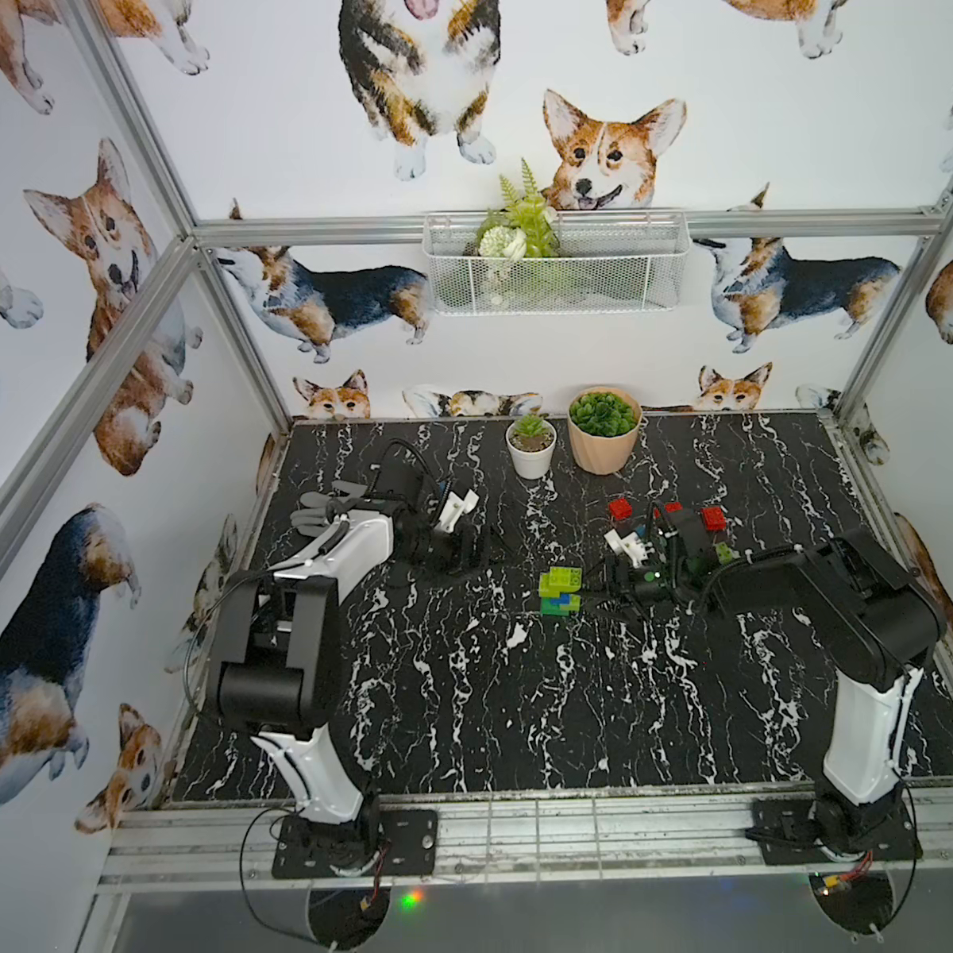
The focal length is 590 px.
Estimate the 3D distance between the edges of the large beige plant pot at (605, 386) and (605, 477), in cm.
17.2
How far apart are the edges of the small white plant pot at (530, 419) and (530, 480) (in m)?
0.124
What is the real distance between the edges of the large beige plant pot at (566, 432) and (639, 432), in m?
0.131
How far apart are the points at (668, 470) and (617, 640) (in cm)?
37.5
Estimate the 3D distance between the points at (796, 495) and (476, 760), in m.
0.732
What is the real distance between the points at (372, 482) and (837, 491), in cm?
88.5
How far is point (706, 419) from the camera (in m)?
1.245
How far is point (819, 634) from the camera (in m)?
0.567
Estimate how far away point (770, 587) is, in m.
0.651
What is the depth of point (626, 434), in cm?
105.6
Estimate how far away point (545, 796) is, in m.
0.807
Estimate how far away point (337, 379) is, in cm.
121.3
